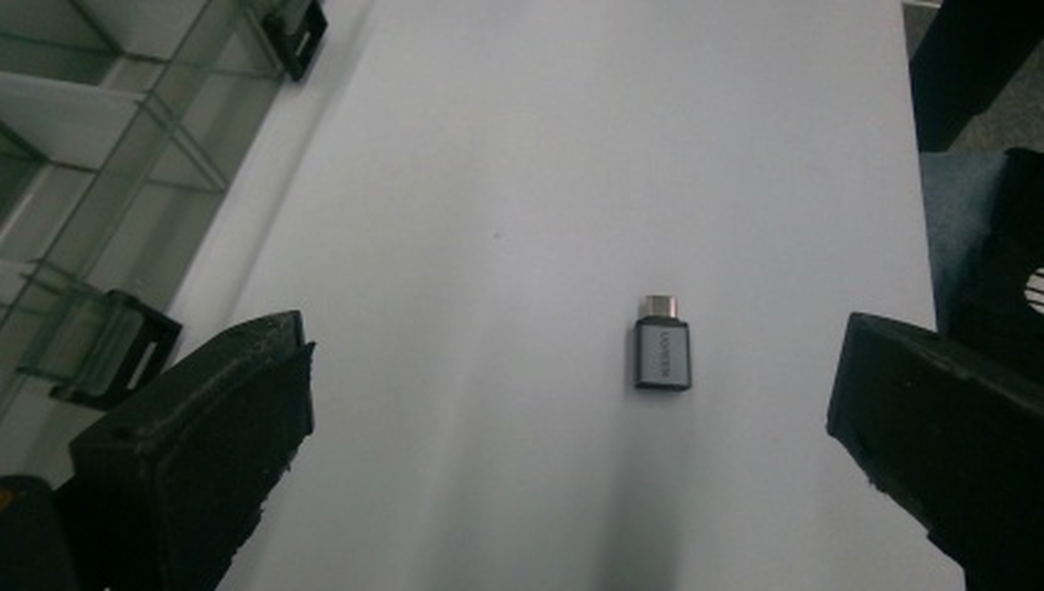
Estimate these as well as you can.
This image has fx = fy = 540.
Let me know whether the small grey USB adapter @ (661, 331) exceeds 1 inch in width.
no
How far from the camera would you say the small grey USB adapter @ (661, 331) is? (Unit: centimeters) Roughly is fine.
15 centimeters
